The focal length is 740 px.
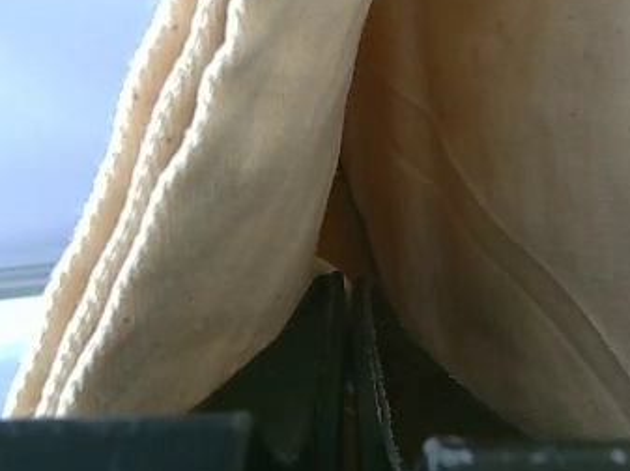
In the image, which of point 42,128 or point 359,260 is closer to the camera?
point 359,260

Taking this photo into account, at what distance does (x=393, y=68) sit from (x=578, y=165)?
2.33 inches

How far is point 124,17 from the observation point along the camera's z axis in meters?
0.769

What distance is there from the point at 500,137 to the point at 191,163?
49 millimetres

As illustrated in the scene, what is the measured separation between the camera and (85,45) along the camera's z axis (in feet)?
2.588

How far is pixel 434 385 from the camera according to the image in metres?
0.086

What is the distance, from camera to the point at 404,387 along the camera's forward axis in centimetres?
8.6

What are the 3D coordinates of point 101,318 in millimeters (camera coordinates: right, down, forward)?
(-26, 10, 94)

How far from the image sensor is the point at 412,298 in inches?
5.55

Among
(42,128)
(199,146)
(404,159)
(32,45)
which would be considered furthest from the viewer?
(42,128)

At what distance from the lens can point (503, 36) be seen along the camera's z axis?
107 mm

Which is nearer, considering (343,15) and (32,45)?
(343,15)

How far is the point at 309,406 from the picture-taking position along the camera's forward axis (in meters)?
0.080

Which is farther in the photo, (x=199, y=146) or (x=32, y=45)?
(x=32, y=45)

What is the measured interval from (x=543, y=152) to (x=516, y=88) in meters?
0.011

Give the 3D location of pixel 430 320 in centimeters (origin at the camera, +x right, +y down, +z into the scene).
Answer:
(2.2, 1.6, 13.6)

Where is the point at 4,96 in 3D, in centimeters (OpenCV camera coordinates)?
(-34.0, -15.4, 81.9)

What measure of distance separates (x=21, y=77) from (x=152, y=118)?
787mm

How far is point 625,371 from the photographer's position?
8.6 cm

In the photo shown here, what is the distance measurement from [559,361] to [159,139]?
0.202 feet

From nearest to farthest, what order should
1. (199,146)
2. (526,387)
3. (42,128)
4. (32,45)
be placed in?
1. (199,146)
2. (526,387)
3. (32,45)
4. (42,128)

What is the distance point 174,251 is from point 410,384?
0.109 feet

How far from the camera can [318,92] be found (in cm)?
9.9
